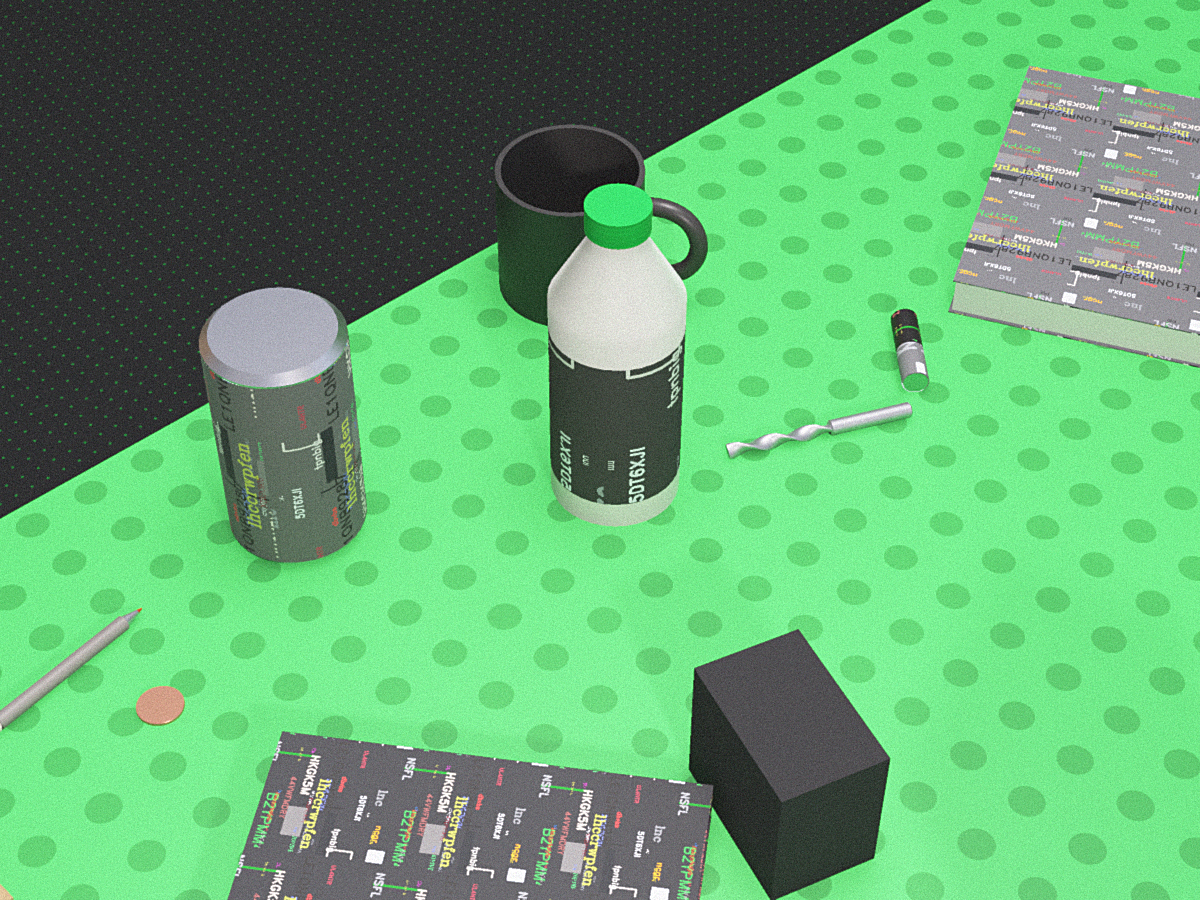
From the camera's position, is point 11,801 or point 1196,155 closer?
point 11,801

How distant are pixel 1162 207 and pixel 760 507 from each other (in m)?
0.311

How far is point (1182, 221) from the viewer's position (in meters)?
1.155

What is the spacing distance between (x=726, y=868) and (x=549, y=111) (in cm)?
187.2

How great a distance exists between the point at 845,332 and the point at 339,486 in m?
0.300

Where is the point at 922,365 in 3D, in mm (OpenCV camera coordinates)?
(165, -43, 1085)

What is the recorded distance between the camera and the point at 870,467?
1.051 m

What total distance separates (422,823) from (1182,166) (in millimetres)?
601

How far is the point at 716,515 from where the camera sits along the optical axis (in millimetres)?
1028

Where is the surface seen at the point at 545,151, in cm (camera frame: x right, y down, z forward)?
(-2.9, -16.0, 113.2)

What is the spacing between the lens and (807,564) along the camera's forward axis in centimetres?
100.5

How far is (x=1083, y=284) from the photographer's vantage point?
1.117 meters

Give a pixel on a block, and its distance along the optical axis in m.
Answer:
[787, 763], 0.837 m

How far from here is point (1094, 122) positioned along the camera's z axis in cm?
121.9

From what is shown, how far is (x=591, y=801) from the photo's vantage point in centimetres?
87.7

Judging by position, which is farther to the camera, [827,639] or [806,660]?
[827,639]

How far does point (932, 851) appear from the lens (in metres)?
0.890

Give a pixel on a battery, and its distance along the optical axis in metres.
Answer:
[909, 350], 1.092 metres

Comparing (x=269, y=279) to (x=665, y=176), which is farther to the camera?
(x=269, y=279)
